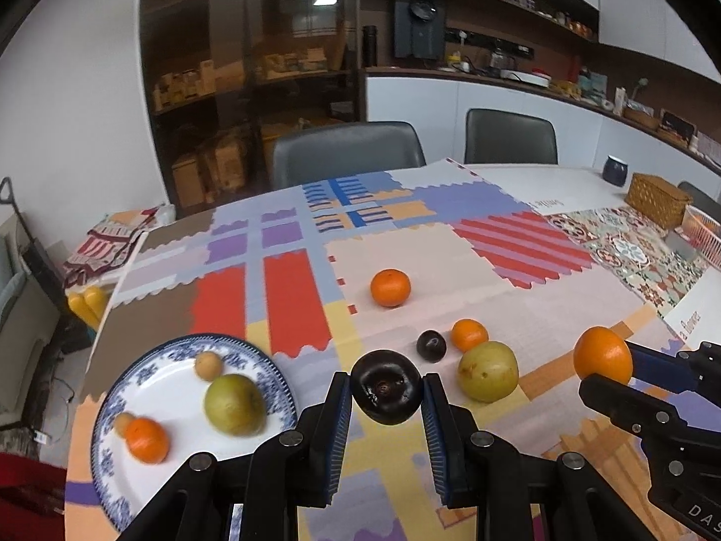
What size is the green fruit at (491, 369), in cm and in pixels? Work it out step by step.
Actual size ≈ 4.8 cm
Opposite edges: (458, 385), (516, 359)
Size in the image = √((516 − 458)² + (385 − 359)²) = 64 px
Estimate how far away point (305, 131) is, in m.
0.599
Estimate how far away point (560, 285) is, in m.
0.347
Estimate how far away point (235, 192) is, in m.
1.143
